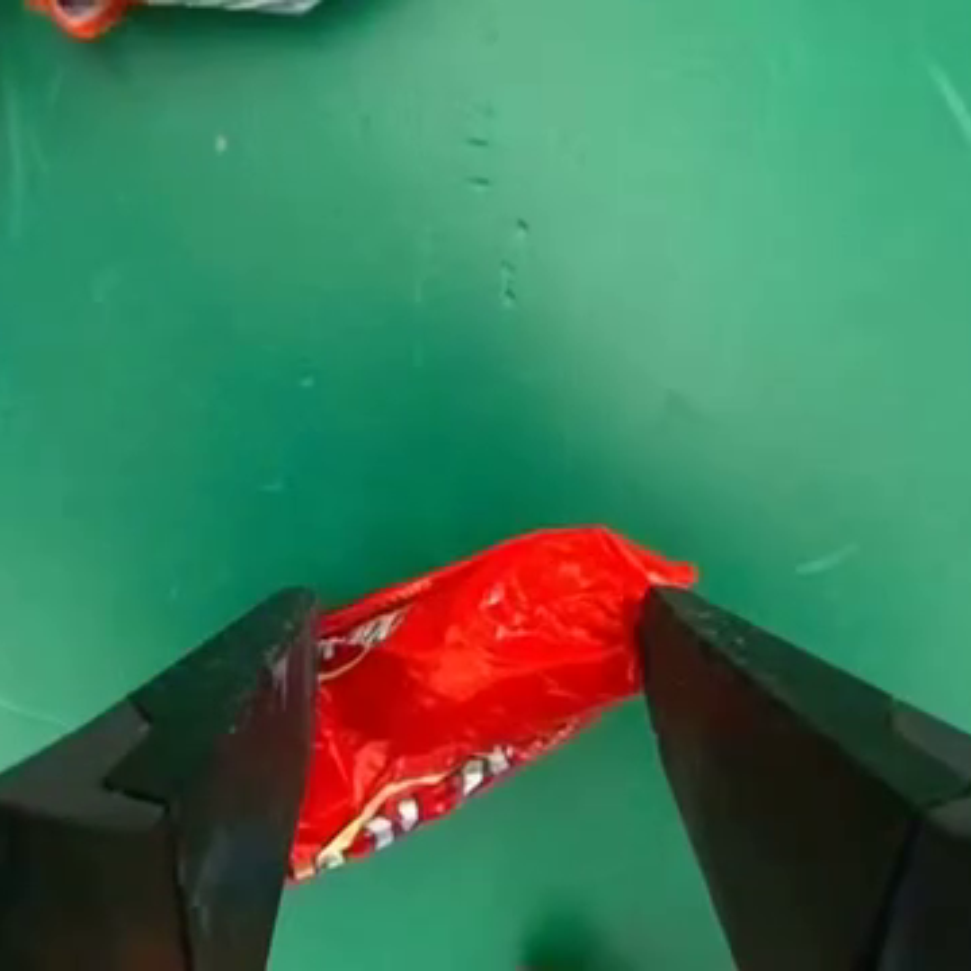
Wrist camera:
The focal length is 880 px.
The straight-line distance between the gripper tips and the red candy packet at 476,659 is 0.004 meters.
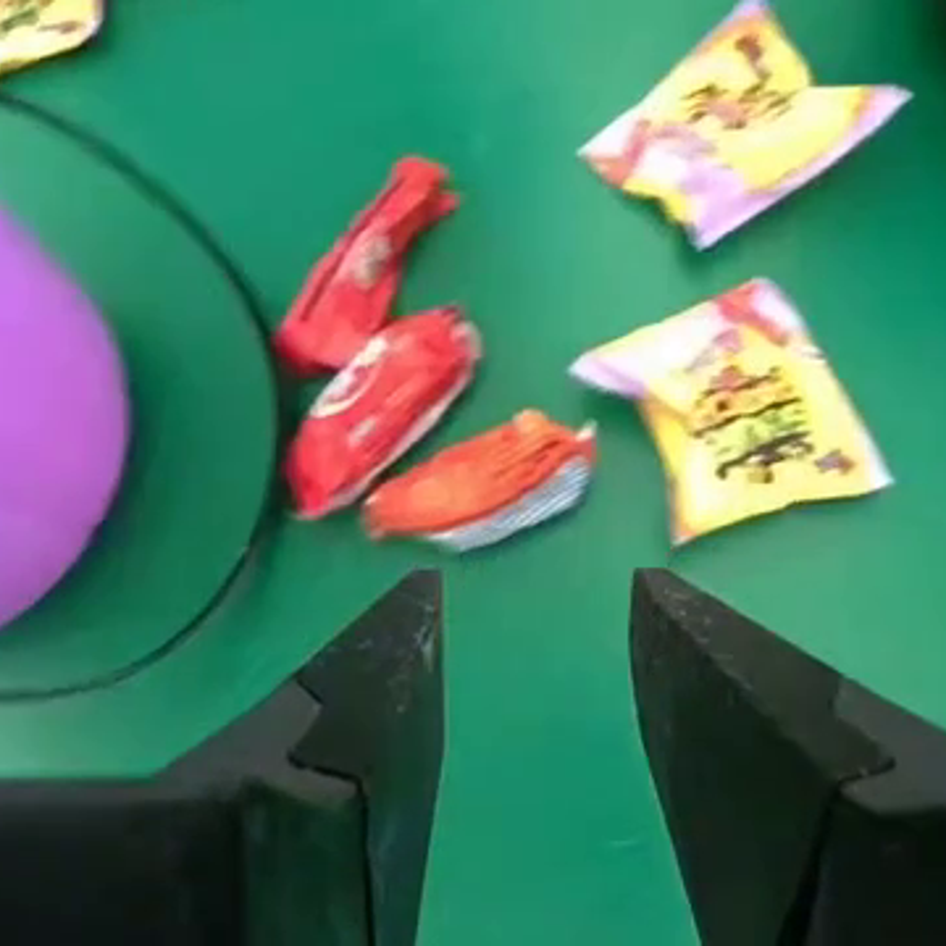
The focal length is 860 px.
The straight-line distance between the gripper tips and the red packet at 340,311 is 0.199 meters.
